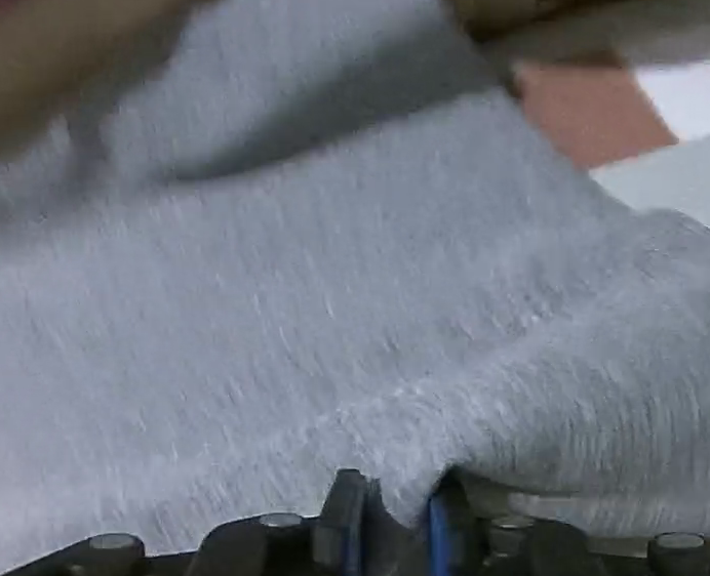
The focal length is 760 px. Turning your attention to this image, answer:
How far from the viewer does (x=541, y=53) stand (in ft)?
1.121

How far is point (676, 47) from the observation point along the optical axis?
1.038 ft

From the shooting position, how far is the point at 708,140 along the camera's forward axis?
0.278 metres

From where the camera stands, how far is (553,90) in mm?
322

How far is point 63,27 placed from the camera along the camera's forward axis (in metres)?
0.270

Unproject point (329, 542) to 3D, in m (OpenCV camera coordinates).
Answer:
(-0.003, 0.033, 0.095)

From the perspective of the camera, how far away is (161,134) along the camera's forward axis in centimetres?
29.6

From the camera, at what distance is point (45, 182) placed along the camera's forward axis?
302 mm

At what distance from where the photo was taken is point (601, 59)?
32.7 centimetres

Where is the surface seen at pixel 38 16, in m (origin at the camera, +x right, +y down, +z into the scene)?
(-0.123, -0.105, 0.262)

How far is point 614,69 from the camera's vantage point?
1.051ft

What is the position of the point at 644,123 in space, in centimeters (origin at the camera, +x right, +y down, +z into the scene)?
(12.0, -6.9, 29.4)

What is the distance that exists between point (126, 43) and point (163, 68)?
19 millimetres
